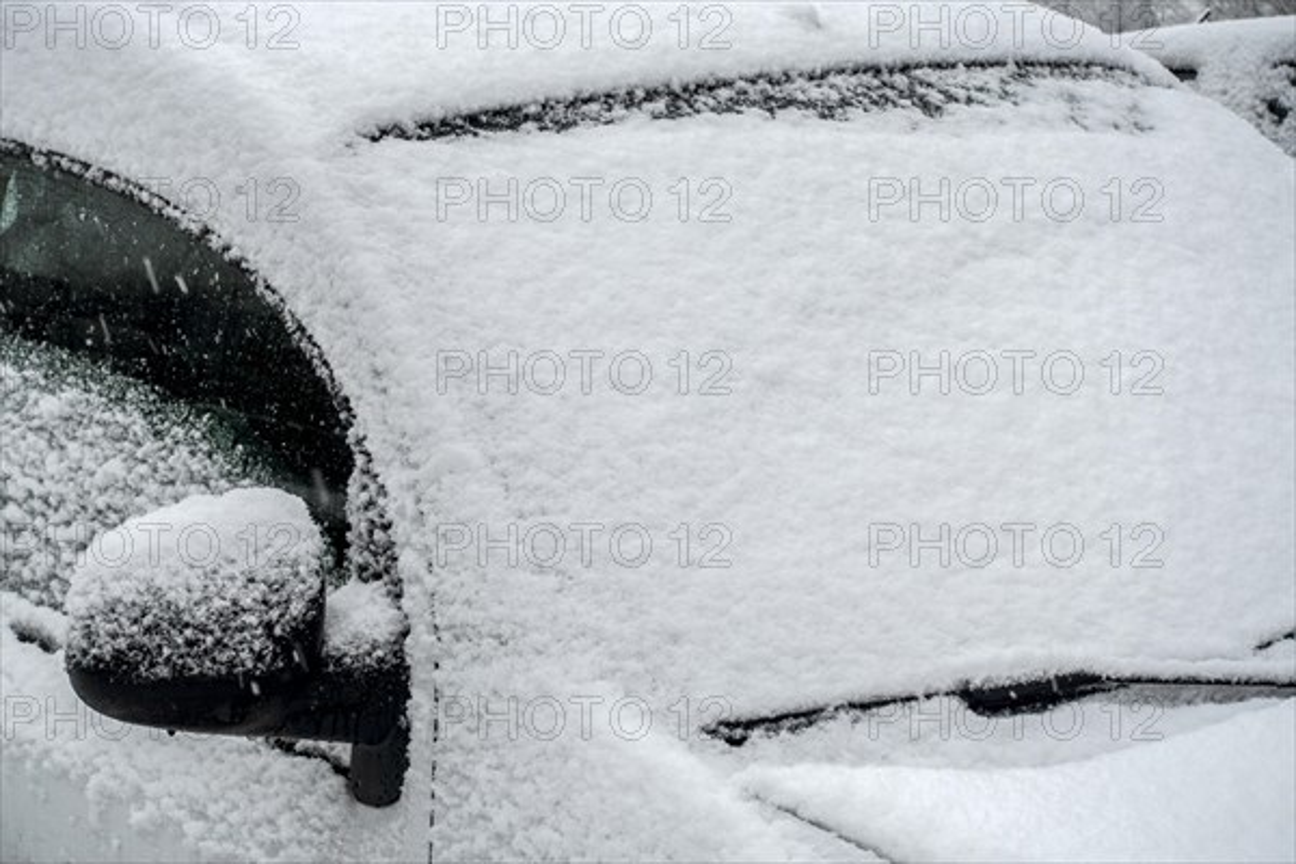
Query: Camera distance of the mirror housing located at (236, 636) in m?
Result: 1.29 metres
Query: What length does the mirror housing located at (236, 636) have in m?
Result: 0.25 metres
